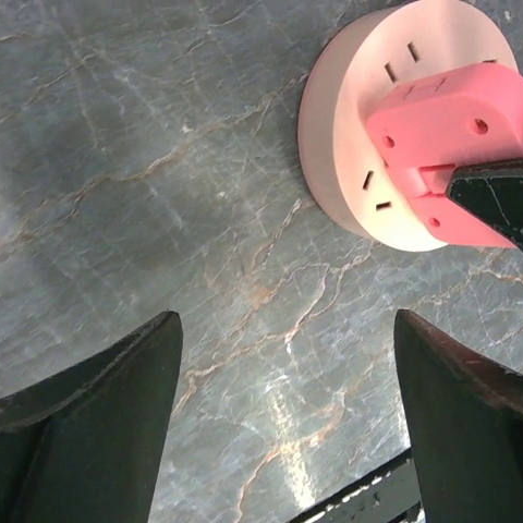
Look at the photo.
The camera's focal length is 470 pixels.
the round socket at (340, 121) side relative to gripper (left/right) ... Right
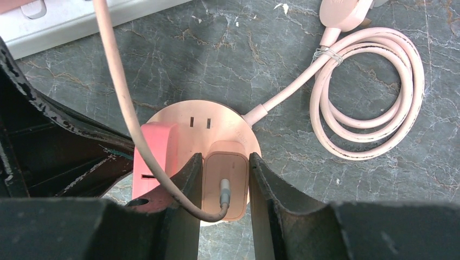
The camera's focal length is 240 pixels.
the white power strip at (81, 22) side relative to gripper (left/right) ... Left
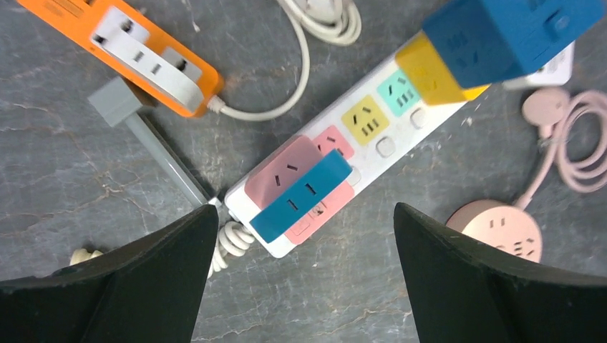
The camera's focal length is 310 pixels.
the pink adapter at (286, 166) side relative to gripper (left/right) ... Left
